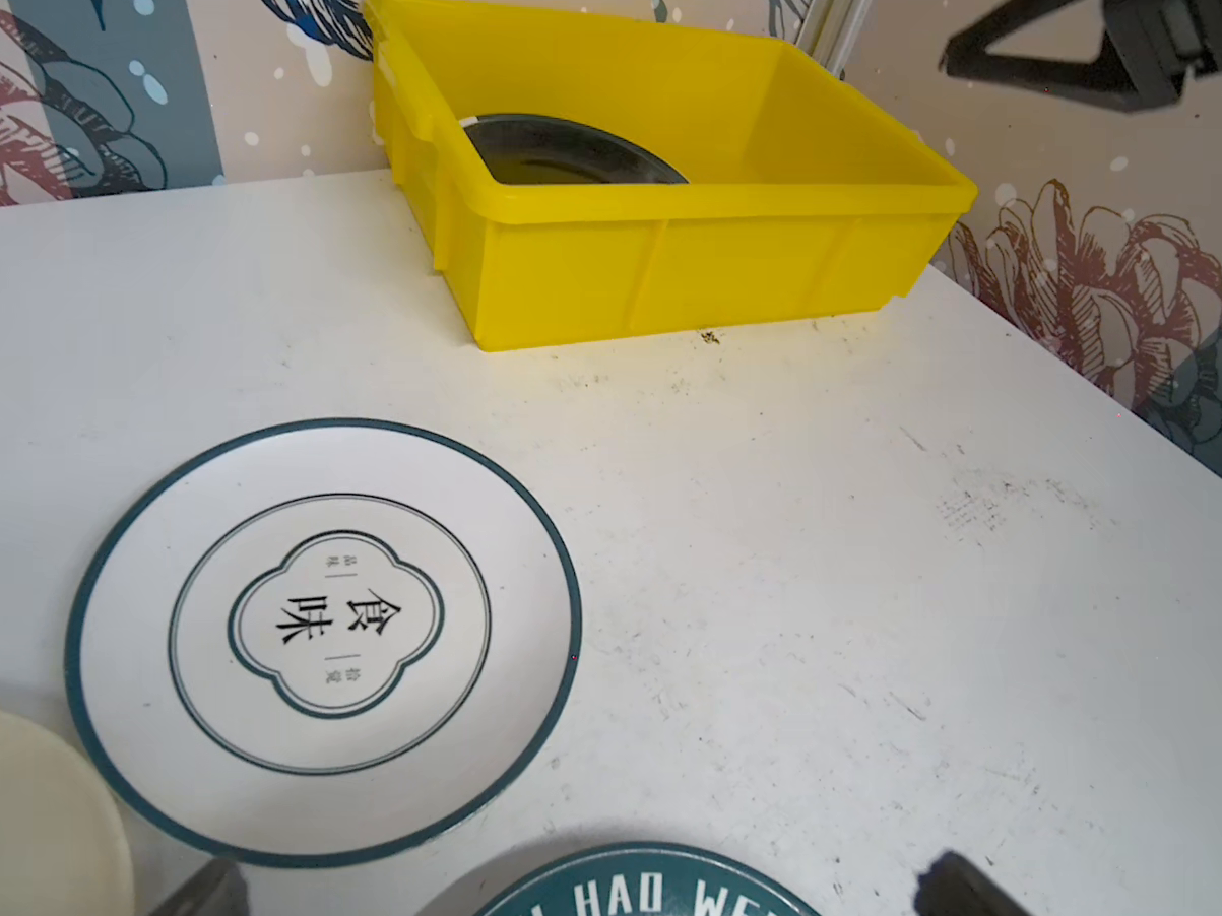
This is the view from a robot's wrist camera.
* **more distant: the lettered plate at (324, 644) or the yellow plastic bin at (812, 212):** yellow plastic bin
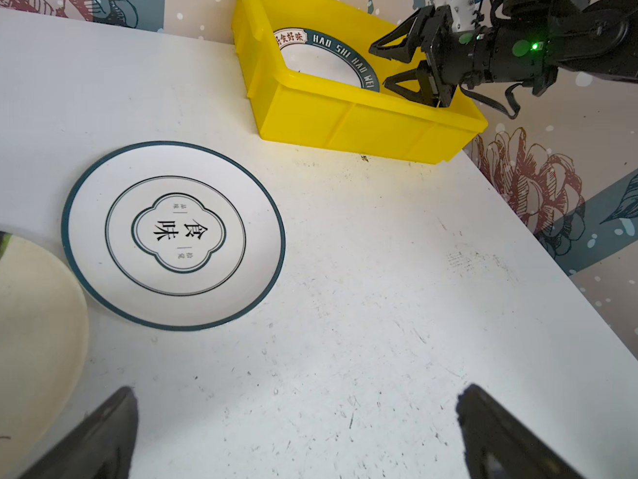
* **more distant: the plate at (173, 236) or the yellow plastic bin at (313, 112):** yellow plastic bin
